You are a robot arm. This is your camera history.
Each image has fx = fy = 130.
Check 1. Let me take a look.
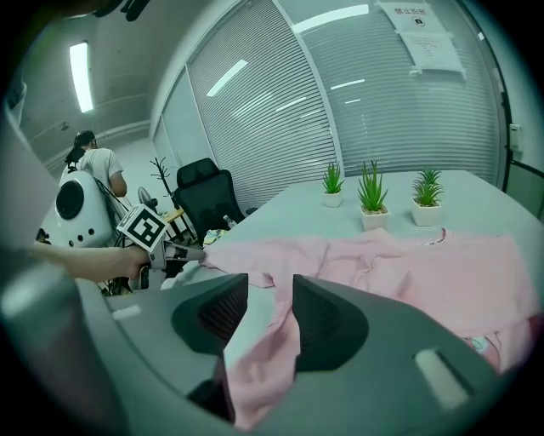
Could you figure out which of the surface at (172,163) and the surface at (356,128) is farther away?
the surface at (172,163)
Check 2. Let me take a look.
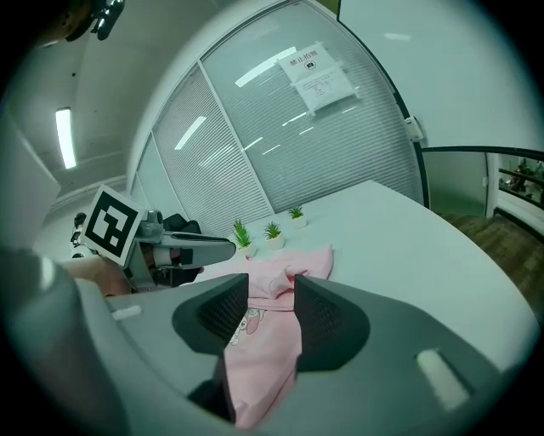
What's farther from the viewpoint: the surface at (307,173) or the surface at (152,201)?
the surface at (152,201)
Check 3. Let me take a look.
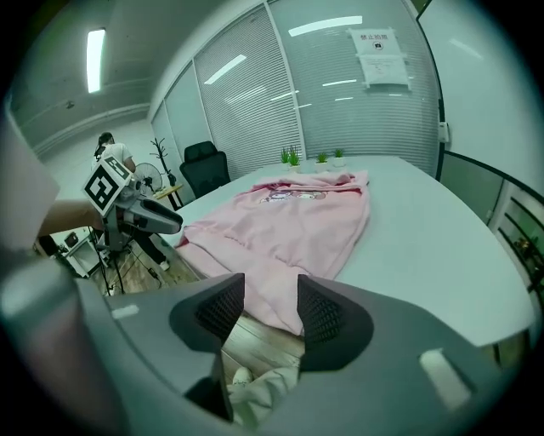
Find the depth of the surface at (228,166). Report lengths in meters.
1.495 m
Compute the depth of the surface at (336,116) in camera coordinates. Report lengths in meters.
0.737 m
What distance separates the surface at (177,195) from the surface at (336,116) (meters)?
2.980 m
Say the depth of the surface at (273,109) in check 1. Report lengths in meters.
0.688 m
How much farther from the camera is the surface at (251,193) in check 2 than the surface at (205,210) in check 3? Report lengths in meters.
0.574 m
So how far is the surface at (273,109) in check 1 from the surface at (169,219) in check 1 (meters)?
1.538 m
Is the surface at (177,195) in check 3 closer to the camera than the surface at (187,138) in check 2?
no
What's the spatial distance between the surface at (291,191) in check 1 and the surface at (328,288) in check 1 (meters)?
0.625 m
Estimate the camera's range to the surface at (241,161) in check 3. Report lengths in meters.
1.368 m
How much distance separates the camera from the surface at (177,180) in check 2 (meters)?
1.286 m
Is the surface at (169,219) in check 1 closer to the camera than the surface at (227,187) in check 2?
no
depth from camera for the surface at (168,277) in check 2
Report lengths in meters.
0.146 m
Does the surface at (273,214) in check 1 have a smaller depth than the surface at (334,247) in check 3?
no
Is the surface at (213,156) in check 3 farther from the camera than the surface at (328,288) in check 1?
yes
